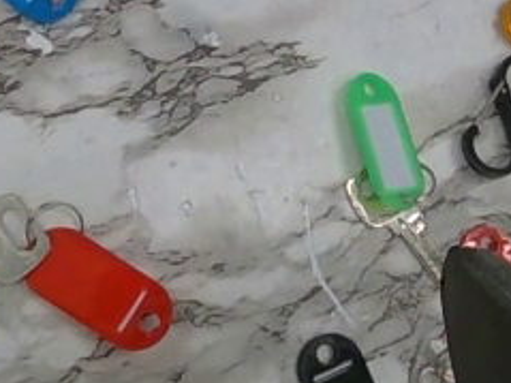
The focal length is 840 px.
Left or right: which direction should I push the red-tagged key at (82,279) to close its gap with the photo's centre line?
right
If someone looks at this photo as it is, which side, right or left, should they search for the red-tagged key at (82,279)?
left
